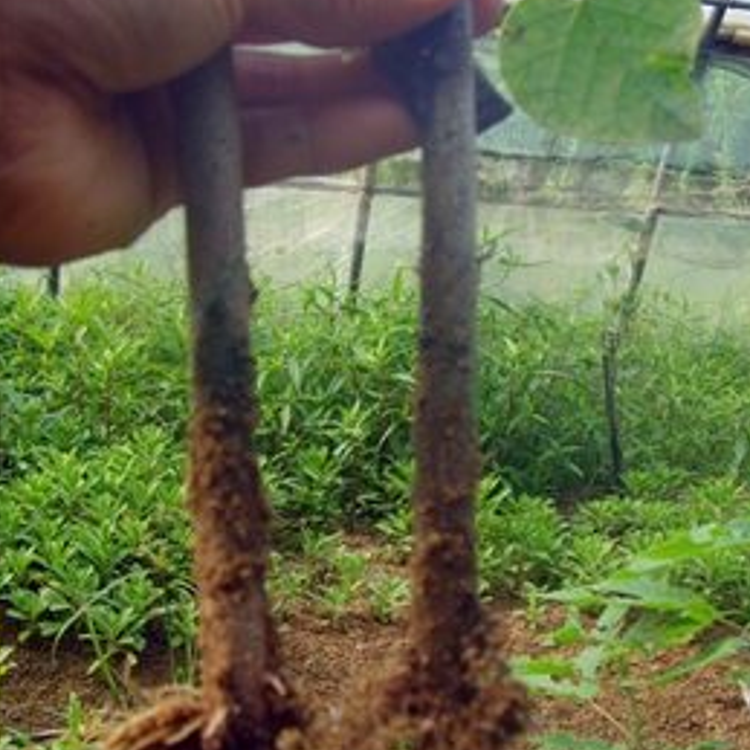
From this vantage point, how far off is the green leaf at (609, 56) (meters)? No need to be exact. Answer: ~0.52 meters
